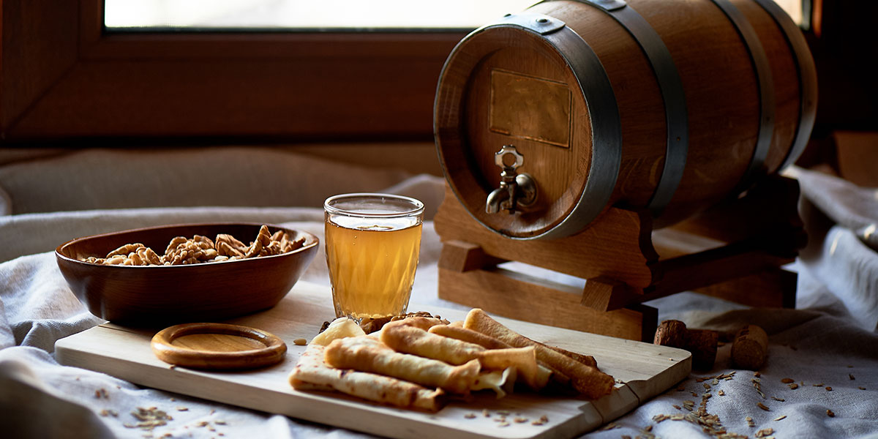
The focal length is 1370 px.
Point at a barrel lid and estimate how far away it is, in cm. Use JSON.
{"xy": [530, 119], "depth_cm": 104.5}
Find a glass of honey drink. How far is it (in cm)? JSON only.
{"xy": [372, 252], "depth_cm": 98.3}
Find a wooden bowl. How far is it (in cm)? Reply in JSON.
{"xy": [179, 281], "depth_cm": 93.5}
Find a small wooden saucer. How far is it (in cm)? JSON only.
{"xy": [216, 346], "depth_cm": 92.1}
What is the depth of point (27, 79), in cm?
129.0
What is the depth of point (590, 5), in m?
1.044
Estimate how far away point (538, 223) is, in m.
1.046
